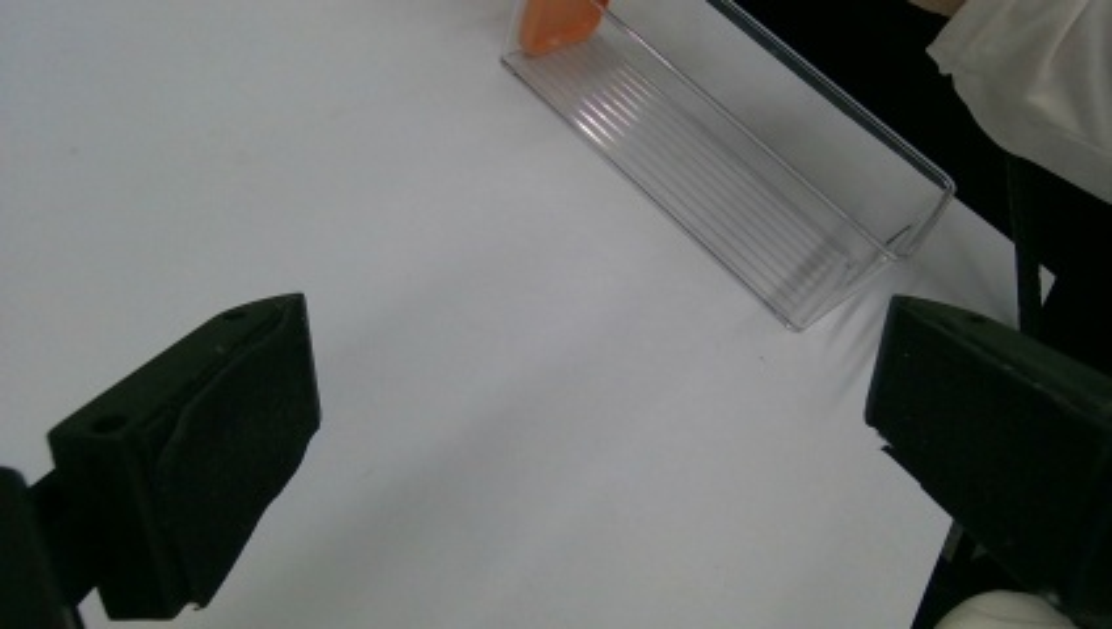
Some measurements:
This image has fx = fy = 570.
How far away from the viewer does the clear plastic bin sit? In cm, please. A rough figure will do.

39cm

